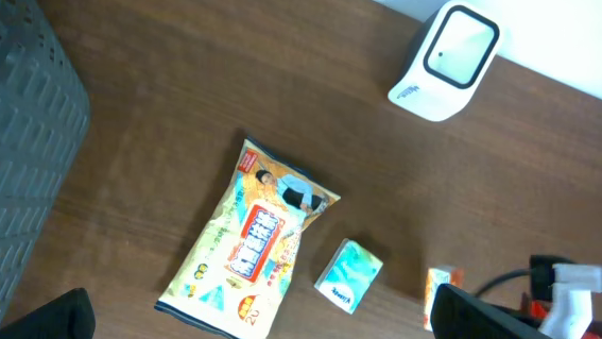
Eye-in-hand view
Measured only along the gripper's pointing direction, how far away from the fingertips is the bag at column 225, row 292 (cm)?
22.9 centimeters
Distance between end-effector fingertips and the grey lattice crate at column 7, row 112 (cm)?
23.4 centimeters
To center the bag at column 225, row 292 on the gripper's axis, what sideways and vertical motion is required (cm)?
left: 4.5 centimeters, then down: 21.4 centimeters
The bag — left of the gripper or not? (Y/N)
Y
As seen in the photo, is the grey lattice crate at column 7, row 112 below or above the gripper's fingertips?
above
